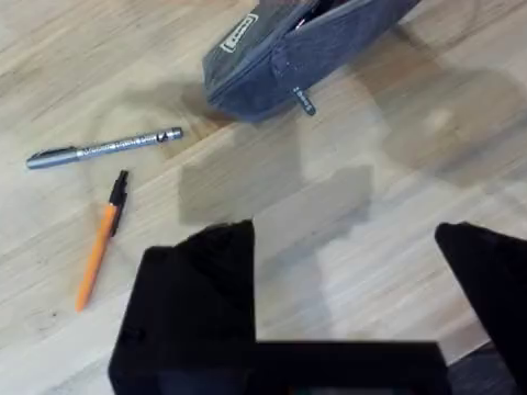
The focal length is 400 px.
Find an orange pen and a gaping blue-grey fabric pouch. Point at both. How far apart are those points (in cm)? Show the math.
Orange pen: pixel (119, 195), depth ≈ 37.8 cm
Gaping blue-grey fabric pouch: pixel (284, 47), depth ≈ 29.7 cm
Difference in the image plane ≈ 18.6 cm
Depth difference = 37.8 - 29.7 = 8.1 cm
Straight-line distance = √(difference in the image plane² + depth difference²) = √(18.6² + 8.1²) = 20.3 cm
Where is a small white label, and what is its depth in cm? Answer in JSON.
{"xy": [228, 45], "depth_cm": 33.4}
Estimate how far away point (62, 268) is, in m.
0.390
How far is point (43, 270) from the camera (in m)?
0.388
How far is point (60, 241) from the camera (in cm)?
38.6
